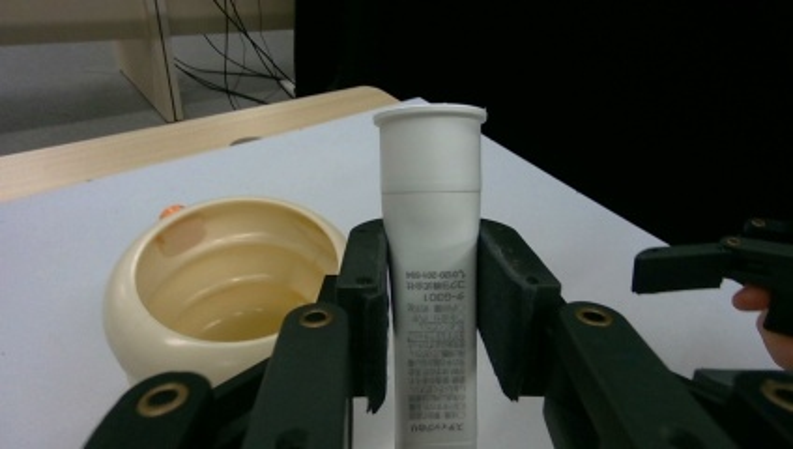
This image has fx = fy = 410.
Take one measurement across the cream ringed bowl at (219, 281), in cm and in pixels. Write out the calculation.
True size ≈ 9.5 cm
Edge pixels: (130, 380), (284, 202)
Size in pixels = √((284 − 130)² + (380 − 202)²) = 235 px
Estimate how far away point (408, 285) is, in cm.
8.9
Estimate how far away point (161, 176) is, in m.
0.350
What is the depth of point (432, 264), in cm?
8.8
